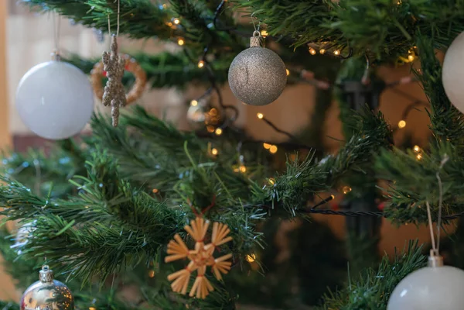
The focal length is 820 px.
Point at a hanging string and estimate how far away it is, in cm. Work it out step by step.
Pixel: (440, 208)
Edge pixels: (432, 255), (445, 154)
Size in pixels = √((445 - 432)² + (255 - 154)²) = 102 px
Real size ≈ 8.5 cm
Depth = focal length × real size / size in pixels = 820 × 8.5 / 102 = 68.3 cm
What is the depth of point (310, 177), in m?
0.766
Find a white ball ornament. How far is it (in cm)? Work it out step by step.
Pixel: (55, 100)
Edge pixels: (30, 69), (80, 131)
Size in pixels = √((80 - 30)² + (131 - 69)²) = 80 px
Real size ≈ 8.3 cm
Depth = focal length × real size / size in pixels = 820 × 8.3 / 80 = 85.1 cm
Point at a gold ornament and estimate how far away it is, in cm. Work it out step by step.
Pixel: (115, 80)
Edge pixels: (114, 35), (117, 125)
Size in pixels = √((117 - 114)² + (125 - 35)²) = 90 px
Real size ≈ 9.1 cm
Depth = focal length × real size / size in pixels = 820 × 9.1 / 90 = 82.9 cm
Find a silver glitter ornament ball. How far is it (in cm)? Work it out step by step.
Pixel: (257, 74)
Edge pixels: (257, 31), (257, 105)
Size in pixels = 105 - 31 = 74 px
Real size ≈ 6.7 cm
Depth = focal length × real size / size in pixels = 820 × 6.7 / 74 = 74.2 cm
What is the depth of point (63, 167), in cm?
107.8
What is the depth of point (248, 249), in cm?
70.4
